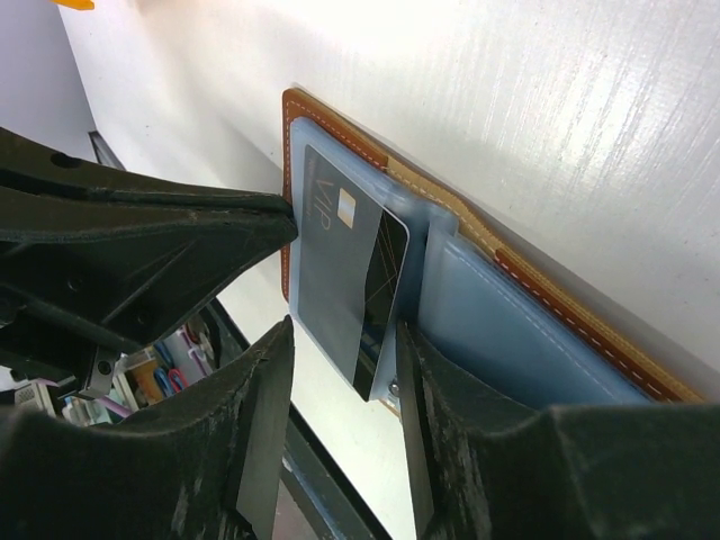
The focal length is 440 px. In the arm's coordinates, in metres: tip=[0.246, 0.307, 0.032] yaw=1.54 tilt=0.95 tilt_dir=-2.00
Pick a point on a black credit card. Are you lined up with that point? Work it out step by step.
Black credit card: at (353, 242)
Where the gripper would land if it went straight down: (363, 321)
Offset right in the image: about -0.005 m
Offset up in the image: about 0.029 m
Image right, in the arm's axes = (cos(yaw), sin(yaw)) = (cos(1.54), sin(1.54)) = (0.031, 1.000)
Image up, in the arm's axes = (-sin(yaw), cos(yaw)) = (-1.000, 0.031)
Move = offset right * image right + offset up * image up = -0.005 * (0.031, 1.000) + 0.029 * (-1.000, 0.031) = (-0.029, -0.004) m
New position = tip + move = (0.246, 0.307) + (-0.029, -0.004) = (0.217, 0.303) m
Length of the move = sqrt((-0.029)^2 + (-0.004)^2) = 0.029 m
Lined up (within 0.02 m)? 0.029 >= 0.02, so no
